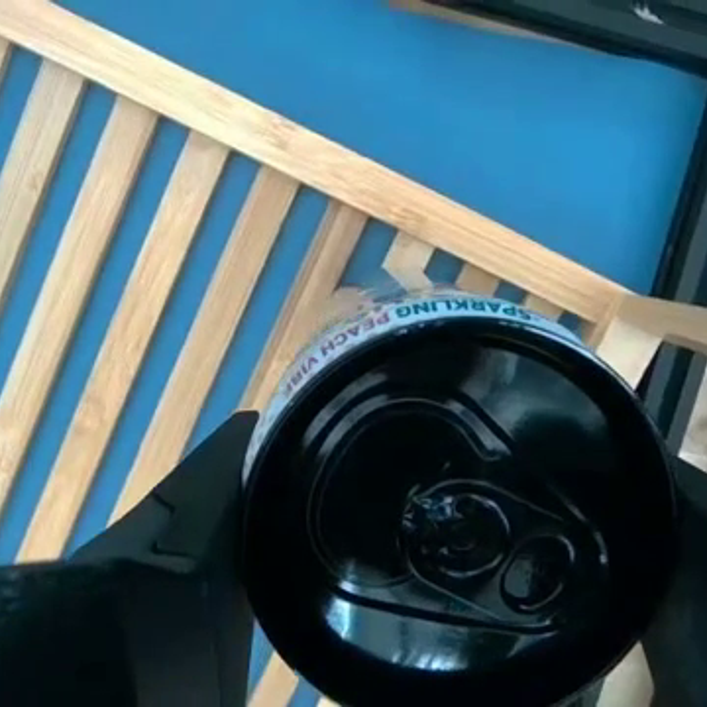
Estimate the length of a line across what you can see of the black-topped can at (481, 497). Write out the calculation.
Physical size ~ 5.4 cm
Edges: (246, 497), (672, 497)
Size in the image = 672 - 246 = 426 px
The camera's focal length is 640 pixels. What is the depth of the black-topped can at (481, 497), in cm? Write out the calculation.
Distance from the camera = focal length * physical size / size in the image = 640 * 5.4 / 426 = 8.1 cm
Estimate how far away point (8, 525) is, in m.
0.24
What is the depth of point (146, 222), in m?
0.23
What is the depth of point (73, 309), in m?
0.23
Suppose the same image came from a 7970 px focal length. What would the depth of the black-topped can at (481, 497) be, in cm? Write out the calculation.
Distance from the camera = focal length * physical size / size in the image = 7970 * 5.4 / 426 = 101.0 cm
